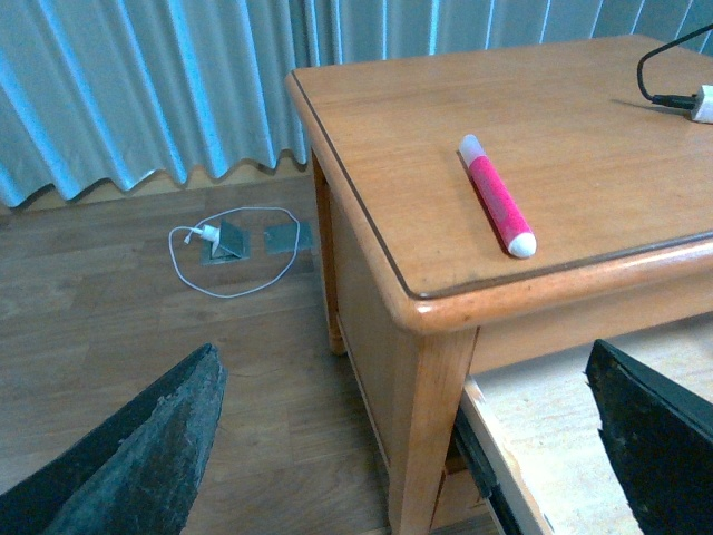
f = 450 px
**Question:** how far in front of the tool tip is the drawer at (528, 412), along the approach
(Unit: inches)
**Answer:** 8.1 in more.

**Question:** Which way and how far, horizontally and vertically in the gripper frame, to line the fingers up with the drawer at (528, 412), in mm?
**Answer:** Move 147 mm right and 239 mm down.

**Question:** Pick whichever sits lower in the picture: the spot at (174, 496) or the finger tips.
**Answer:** In the picture, the spot at (174, 496) appears lower than the finger tips.

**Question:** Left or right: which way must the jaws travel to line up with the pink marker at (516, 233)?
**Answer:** Right for the pink marker at (516, 233).

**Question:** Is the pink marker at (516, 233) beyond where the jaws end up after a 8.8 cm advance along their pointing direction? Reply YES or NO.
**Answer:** YES

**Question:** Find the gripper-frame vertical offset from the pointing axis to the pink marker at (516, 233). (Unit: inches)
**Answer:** You'd move 1.5 in down.

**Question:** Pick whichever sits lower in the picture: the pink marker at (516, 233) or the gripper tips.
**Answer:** In the picture, the gripper tips appear lower than the pink marker at (516, 233).

